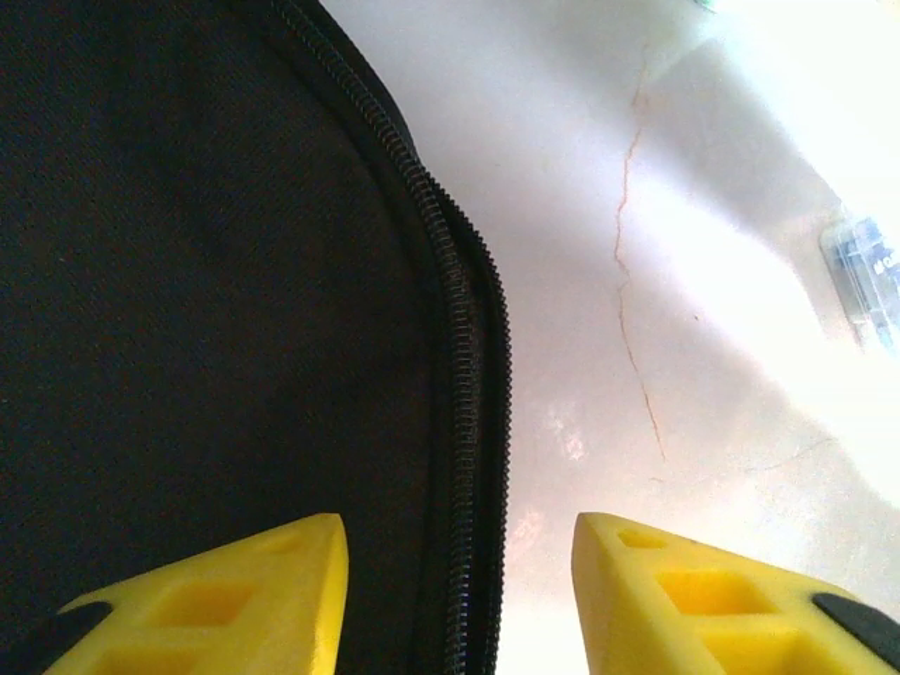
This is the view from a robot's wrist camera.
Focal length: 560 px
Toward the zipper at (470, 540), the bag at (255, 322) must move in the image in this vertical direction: down.
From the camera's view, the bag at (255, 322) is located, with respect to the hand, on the left.
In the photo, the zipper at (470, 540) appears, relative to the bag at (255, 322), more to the right.
